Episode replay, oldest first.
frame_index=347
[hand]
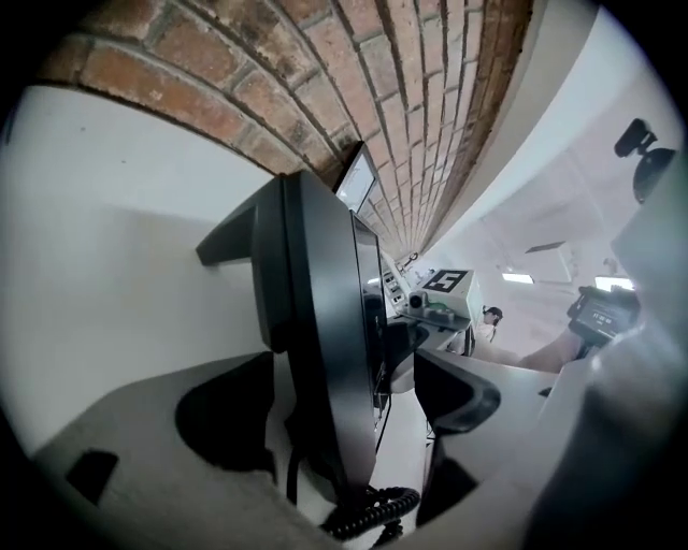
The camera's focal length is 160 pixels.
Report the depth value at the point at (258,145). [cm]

20.3

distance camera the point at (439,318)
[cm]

18.0

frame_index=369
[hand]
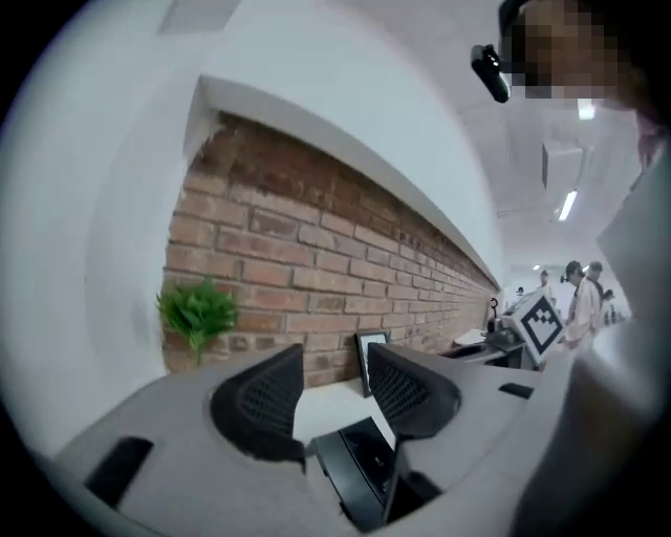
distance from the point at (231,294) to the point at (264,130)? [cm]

43.8

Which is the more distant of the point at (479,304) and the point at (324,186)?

point at (479,304)

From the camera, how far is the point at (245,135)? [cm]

31.0

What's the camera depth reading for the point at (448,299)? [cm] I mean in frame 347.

17.5

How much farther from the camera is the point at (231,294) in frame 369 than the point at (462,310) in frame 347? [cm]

15.2

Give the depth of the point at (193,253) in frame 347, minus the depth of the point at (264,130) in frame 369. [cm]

-20.3

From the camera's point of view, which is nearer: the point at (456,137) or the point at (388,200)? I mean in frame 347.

point at (456,137)

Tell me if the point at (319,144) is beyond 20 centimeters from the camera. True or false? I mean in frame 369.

True

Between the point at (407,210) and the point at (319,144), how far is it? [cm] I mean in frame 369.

48.0

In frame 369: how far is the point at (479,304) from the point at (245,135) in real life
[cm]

256.5

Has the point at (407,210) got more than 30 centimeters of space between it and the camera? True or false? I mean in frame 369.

True

